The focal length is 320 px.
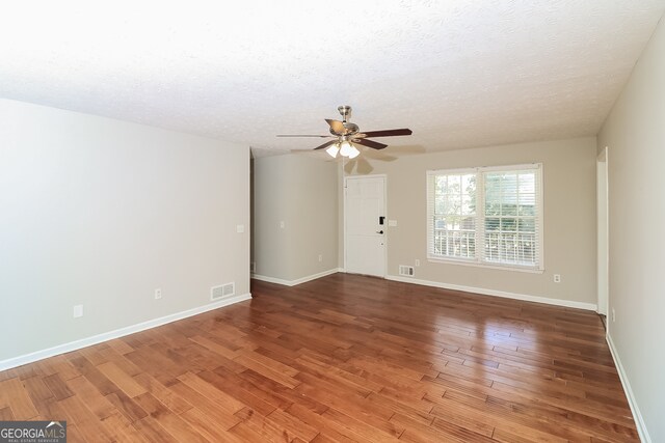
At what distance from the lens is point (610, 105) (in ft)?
10.0

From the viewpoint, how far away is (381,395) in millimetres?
2453

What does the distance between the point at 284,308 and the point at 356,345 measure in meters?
1.54

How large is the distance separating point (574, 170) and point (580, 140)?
425 millimetres

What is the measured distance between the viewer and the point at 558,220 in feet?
15.3

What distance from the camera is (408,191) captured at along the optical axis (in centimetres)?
600

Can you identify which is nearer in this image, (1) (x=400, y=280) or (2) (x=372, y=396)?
(2) (x=372, y=396)

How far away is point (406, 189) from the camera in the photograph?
6.02m

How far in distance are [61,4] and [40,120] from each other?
6.83ft

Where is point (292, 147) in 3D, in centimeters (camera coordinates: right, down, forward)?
(-65, -120, 516)

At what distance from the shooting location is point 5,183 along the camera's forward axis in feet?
9.41

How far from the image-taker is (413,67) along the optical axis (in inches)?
89.0

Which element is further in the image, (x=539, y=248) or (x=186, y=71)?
(x=539, y=248)

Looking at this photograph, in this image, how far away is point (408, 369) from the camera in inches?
112

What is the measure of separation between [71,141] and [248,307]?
288 centimetres

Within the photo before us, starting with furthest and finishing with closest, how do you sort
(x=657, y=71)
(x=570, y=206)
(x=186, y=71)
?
(x=570, y=206), (x=186, y=71), (x=657, y=71)

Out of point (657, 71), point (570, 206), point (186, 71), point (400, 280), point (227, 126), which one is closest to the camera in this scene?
point (657, 71)

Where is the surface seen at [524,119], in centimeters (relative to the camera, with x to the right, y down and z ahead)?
(217, -115, 359)

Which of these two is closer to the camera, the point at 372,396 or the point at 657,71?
the point at 657,71

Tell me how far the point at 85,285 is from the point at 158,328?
36.7 inches

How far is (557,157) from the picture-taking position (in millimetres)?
4641

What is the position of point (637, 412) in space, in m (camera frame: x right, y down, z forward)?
(2.04, 1.28, 2.12)

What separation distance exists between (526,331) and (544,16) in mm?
3329
